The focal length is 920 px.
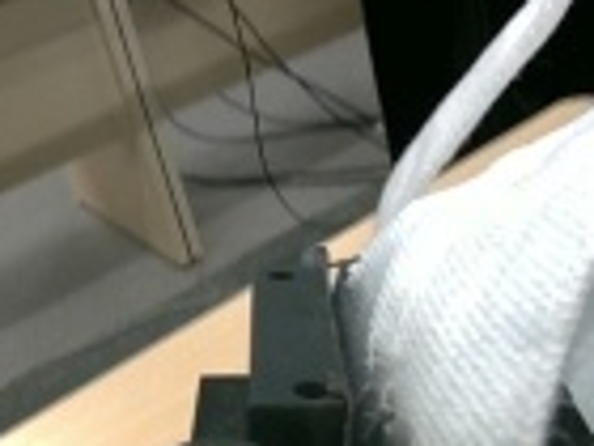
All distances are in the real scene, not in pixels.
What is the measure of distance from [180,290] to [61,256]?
39.1cm

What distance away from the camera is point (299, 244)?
2001 millimetres

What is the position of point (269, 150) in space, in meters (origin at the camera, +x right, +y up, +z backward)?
(-0.072, 0.185, -2.412)

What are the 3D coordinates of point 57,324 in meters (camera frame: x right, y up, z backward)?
(-0.501, -0.214, -1.918)

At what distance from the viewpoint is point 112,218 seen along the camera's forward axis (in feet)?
7.40

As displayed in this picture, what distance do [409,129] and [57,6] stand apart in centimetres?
68.7

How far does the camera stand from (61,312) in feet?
6.43

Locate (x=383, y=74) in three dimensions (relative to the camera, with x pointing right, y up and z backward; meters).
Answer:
(0.160, 0.271, -1.709)

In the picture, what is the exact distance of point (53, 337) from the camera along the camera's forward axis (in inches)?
73.92

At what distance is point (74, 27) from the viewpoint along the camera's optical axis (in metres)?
1.70

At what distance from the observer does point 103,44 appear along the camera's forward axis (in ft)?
5.73

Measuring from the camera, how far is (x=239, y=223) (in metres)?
2.14

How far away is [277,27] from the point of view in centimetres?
196.9

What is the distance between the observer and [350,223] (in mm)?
2030
